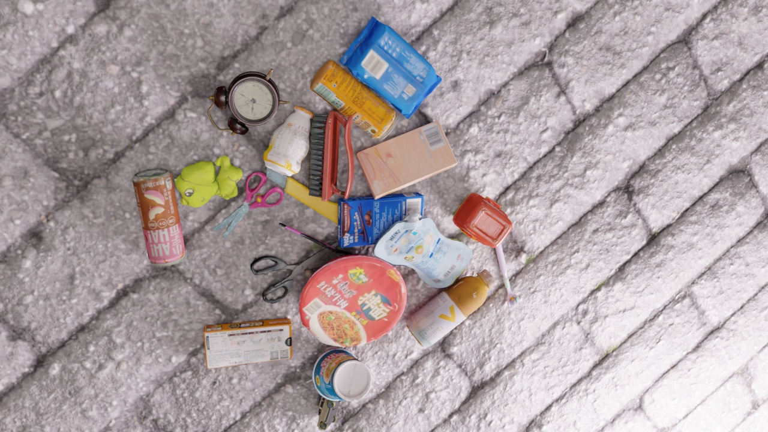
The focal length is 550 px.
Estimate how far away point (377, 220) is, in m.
0.967
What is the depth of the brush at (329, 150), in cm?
90.2
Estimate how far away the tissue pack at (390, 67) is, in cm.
89.8
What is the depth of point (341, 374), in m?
0.955
